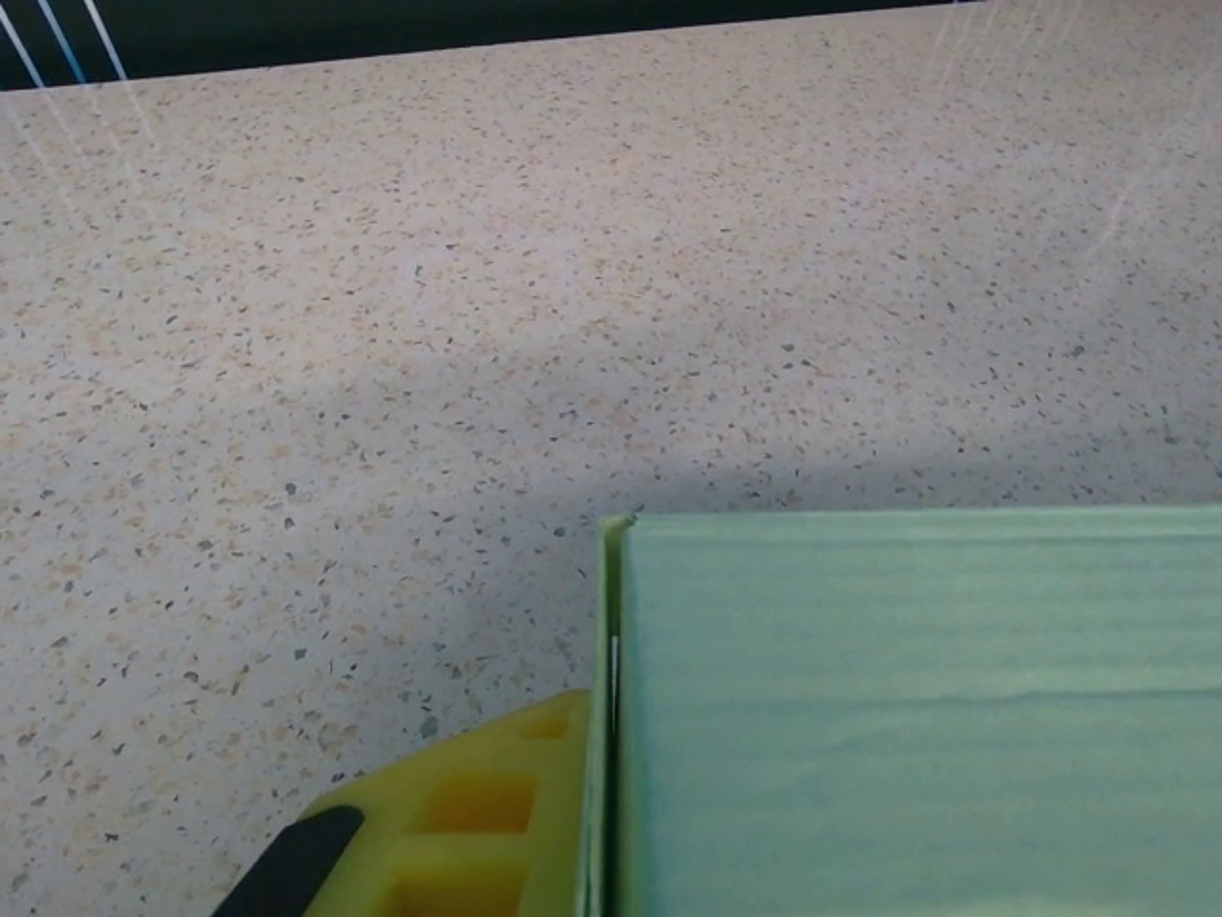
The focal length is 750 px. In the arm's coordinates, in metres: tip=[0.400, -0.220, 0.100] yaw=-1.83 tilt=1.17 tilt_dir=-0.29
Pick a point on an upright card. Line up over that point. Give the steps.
Upright card: at (915, 705)
Where the gripper would land: (621, 730)
Offset right in the picture ≈ 0.019 m
Offset up in the picture ≈ -0.012 m, after correcting for the viewing angle (in raw pixels, the point is above the landing spot)
Picture right, in the arm's axes = (cos(yaw), sin(yaw)) = (cos(-1.83), sin(-1.83)) = (-0.256, -0.967)
Picture up, in the arm's axes = (-sin(yaw), cos(yaw)) = (0.967, -0.256)
Move = offset right · picture right + offset up · picture up = 0.019 · (-0.256, -0.967) + (-0.012) · (0.967, -0.256) = (-0.016, -0.015) m
New position = tip + move = (0.400, -0.220) + (-0.016, -0.015) = (0.384, -0.235) m
Distance to move = √((-0.016)² + (-0.015)²) = 0.022 m
Lined up before the move (within 0.02 m)? 0.022 ≥ 0.02, so no
